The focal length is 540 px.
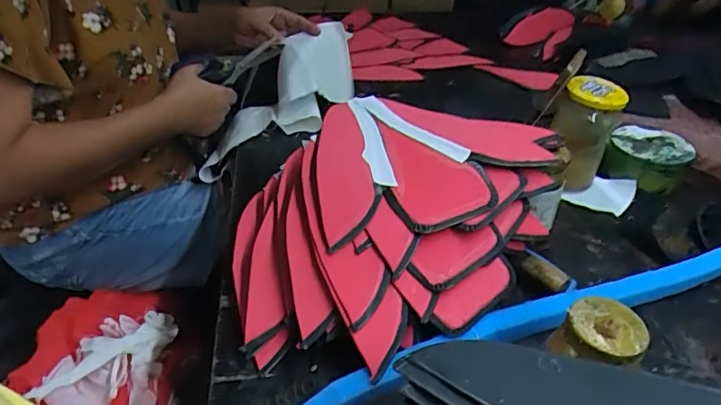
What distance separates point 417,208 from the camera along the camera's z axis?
1.576ft

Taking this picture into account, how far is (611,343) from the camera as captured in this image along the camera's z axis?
367mm

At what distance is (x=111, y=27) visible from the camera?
28.31 inches

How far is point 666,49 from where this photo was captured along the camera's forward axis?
955 mm

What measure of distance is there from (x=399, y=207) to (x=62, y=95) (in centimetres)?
46.4

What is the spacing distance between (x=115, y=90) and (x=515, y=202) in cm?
54.9

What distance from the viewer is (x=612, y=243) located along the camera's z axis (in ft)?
1.97

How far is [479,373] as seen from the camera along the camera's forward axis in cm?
33.3

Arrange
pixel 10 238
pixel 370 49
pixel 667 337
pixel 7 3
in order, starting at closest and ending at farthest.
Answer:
pixel 667 337 → pixel 7 3 → pixel 10 238 → pixel 370 49

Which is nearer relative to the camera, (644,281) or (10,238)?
(644,281)

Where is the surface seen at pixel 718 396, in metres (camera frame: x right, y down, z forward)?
(0.213, 0.115, 0.320)

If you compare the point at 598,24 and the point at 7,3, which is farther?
the point at 598,24

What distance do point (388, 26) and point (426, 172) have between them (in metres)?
0.72

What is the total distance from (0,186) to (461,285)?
21.24 inches

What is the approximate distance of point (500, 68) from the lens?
975mm

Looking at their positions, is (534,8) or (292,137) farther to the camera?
(534,8)

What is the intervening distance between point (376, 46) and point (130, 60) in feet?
1.63

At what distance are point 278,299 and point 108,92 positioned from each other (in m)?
0.43

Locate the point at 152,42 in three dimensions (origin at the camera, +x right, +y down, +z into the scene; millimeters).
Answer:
(-319, -245, 821)

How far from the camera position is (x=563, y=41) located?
1.06 m

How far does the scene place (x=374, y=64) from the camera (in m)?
1.02

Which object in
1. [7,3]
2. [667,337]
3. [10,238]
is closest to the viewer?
[667,337]

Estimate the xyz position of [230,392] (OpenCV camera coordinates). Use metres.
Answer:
(-0.105, 0.155, 0.436)
